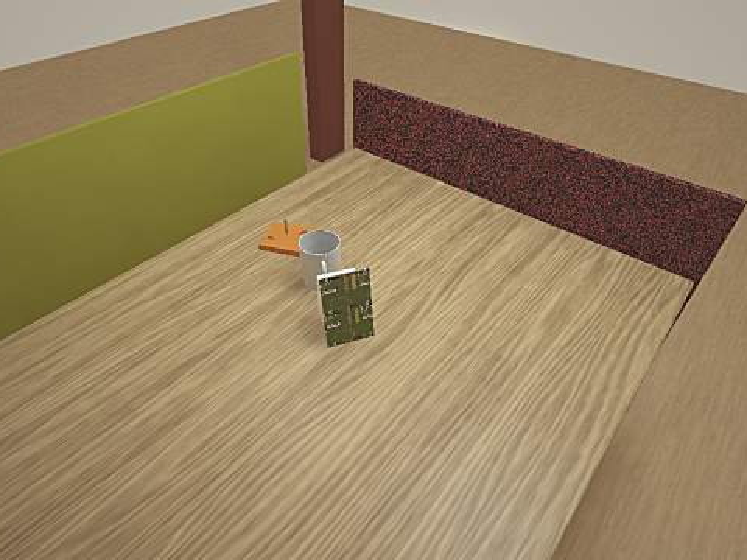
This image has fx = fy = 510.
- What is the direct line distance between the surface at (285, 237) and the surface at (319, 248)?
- 16.0 cm
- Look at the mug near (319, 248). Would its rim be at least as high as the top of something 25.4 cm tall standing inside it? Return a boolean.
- false
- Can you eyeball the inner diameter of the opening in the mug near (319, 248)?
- 9.7 cm
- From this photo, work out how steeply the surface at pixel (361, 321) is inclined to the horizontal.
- 76 deg
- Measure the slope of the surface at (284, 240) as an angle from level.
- 2 deg
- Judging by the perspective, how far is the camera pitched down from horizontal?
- 41 deg
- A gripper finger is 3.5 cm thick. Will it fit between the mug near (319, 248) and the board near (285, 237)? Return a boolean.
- true
